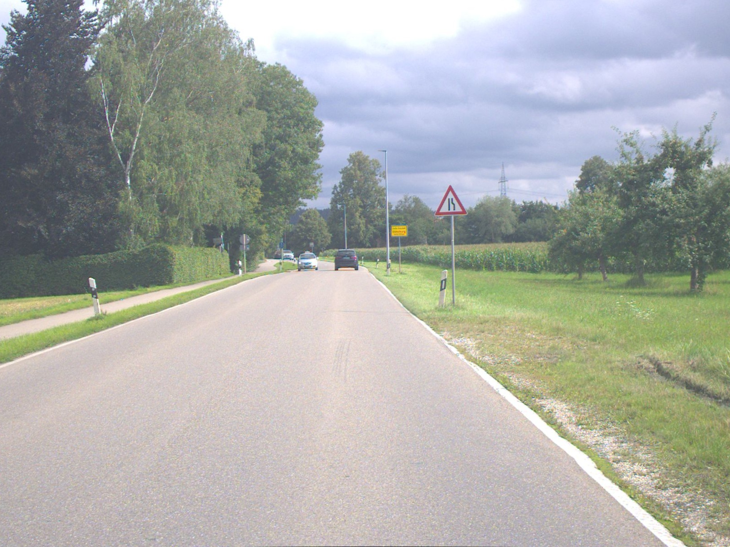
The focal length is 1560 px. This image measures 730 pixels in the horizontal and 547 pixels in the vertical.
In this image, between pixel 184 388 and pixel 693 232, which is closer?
pixel 184 388

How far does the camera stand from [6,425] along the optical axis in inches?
537

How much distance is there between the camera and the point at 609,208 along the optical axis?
231ft

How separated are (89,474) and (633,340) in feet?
48.4

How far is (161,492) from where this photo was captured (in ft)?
32.1

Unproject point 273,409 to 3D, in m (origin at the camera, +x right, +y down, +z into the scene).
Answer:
(-0.86, 1.27, 14.63)

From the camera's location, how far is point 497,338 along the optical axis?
2533 cm

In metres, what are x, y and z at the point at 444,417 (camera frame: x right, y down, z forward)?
(0.71, 1.28, 13.99)

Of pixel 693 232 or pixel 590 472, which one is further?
pixel 693 232

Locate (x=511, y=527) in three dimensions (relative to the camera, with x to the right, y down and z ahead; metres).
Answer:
(0.81, 1.39, 8.65)

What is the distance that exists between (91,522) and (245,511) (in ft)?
3.02

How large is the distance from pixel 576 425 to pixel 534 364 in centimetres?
671

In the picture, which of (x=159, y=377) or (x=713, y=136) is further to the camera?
(x=713, y=136)

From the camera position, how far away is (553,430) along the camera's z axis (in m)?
13.1

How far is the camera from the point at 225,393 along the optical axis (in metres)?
16.0

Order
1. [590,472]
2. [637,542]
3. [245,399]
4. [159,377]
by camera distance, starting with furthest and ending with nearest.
[159,377] > [245,399] > [590,472] > [637,542]

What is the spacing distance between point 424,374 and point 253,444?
6.81 m

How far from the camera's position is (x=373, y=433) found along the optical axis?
12.7 metres

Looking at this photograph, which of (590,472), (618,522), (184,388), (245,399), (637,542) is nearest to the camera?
(637,542)

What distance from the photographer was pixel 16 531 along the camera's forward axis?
8463 mm

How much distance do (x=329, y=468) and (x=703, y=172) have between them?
2090 inches

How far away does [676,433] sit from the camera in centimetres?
1301

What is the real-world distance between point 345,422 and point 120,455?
258 cm
